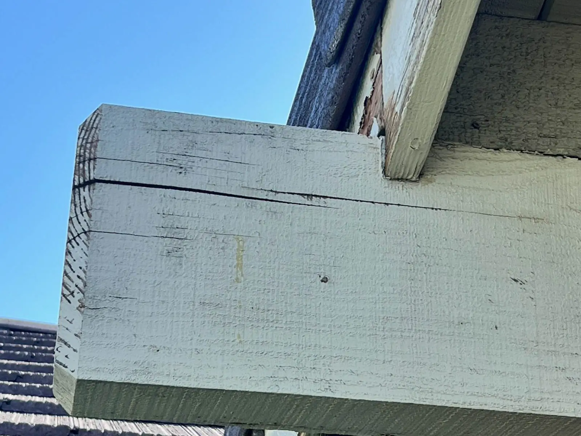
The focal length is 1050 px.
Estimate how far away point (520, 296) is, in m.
1.117
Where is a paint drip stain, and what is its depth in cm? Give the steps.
Position in the image: (239, 259)
Edges: (239, 282), (240, 236)
Size in the image = √((240 - 239)² + (282 - 236)²) = 46 px
Real size ≈ 4.8 cm
Distance = focal length × real size / size in the image = 1050 × 4.8 / 46 = 109.6 cm
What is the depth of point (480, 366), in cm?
107.5
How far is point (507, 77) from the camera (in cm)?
126.5
